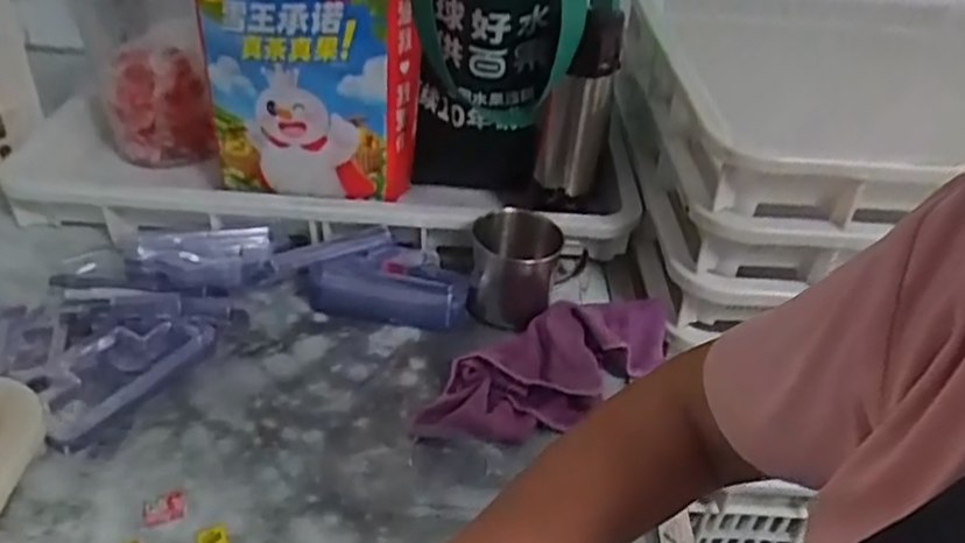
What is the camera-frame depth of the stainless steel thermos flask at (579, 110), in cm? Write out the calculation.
Edge pixels: (601, 0), (566, 195)
Physical size across the view ≈ 17.6 cm
Size in pixels = √((601 − 566)² + (195 − 0)²) = 198 px
Focal length ≈ 750 px
Distance from the camera = focal length × physical size ÷ size in pixels = 750 × 17.6 ÷ 198 = 66.7 cm
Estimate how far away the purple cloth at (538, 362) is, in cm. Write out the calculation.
Edge pixels: (415, 436), (657, 302)
Physical size across the view ≈ 22.9 cm
Size in pixels = √((657 − 415)² + (436 − 302)²) = 277 px
Distance from the camera = focal length × physical size ÷ size in pixels = 750 × 22.9 ÷ 277 = 62.0 cm
